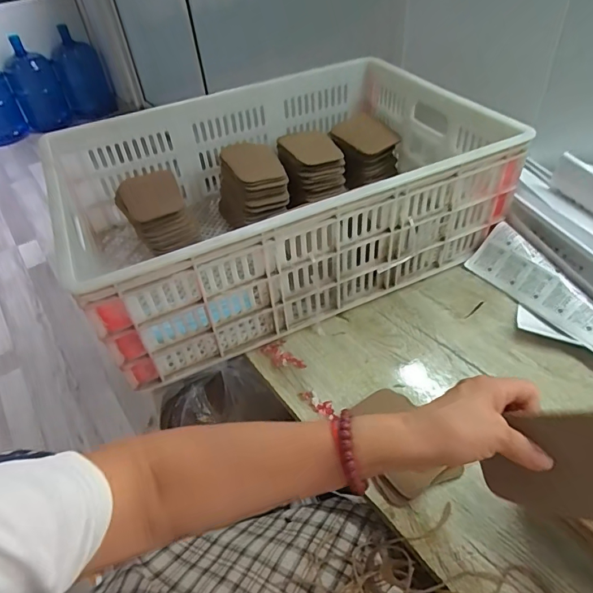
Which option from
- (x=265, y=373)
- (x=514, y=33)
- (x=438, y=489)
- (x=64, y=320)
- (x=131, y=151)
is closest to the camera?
(x=438, y=489)

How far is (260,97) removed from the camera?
32.62 inches

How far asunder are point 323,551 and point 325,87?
795 millimetres

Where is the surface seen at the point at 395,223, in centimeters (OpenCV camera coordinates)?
(12.9, -9.5, 58.3)

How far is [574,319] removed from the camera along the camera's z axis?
1.852 ft

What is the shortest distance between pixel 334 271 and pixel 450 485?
288 mm

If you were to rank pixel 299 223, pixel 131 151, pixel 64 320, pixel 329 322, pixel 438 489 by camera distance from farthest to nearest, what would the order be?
1. pixel 64 320
2. pixel 131 151
3. pixel 329 322
4. pixel 299 223
5. pixel 438 489

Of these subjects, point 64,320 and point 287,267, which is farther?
point 64,320

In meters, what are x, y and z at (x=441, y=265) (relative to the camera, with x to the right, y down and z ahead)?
(0.224, -0.047, 0.691)

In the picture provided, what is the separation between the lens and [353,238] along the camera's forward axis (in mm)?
581

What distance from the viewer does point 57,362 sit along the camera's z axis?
1.53 metres

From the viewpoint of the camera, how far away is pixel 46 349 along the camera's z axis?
1.56m

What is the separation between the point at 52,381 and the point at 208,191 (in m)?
0.99

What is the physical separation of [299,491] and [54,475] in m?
0.17

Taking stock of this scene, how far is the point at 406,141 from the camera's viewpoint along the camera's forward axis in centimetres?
86.6

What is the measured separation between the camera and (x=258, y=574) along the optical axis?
42.6cm

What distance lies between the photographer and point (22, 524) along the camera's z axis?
0.21 meters

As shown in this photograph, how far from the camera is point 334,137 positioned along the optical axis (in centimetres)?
87.2

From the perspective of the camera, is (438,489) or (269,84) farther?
(269,84)

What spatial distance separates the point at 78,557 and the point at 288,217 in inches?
14.20

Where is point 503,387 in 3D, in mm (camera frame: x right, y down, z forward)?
(159, 70, 340)

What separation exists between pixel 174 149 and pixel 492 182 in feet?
1.78

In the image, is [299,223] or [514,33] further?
[514,33]
